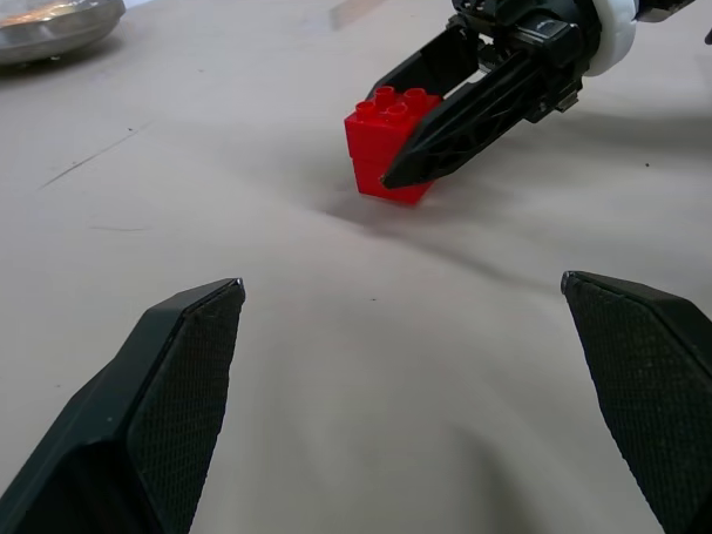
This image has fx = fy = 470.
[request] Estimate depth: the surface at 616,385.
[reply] Approx. 0.081 m.
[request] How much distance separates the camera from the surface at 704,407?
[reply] Approx. 0.061 m.
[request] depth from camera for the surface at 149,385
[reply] Approx. 0.063 m.
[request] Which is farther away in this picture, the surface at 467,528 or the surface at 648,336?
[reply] The surface at 467,528.
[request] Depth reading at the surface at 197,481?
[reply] Approx. 0.074 m.
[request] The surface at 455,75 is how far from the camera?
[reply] Approx. 0.240 m.
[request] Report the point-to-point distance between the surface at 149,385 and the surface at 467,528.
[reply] Approx. 0.098 m.
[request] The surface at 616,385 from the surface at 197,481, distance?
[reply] Approx. 0.074 m.
